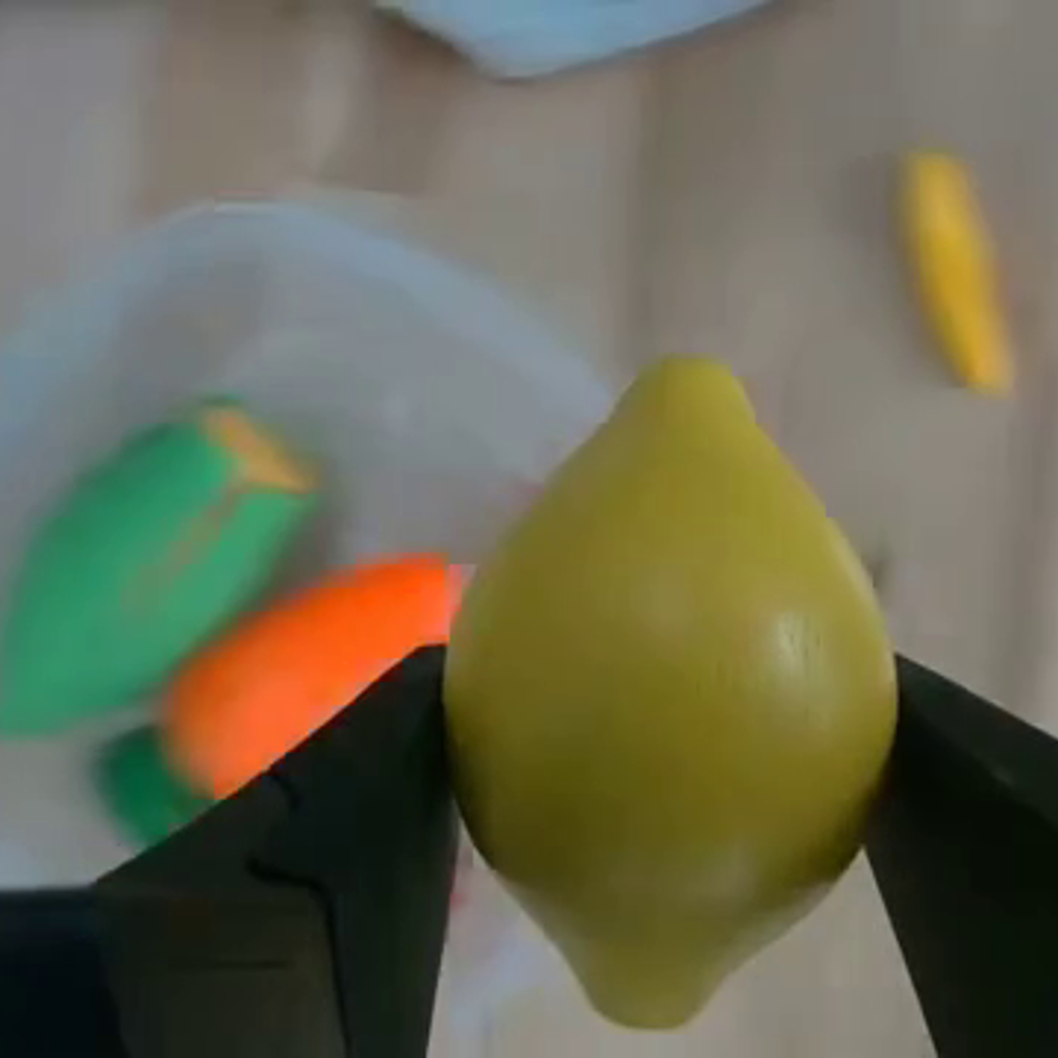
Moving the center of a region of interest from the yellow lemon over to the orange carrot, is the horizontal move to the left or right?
left

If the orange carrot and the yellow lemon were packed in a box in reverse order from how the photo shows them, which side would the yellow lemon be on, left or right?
left

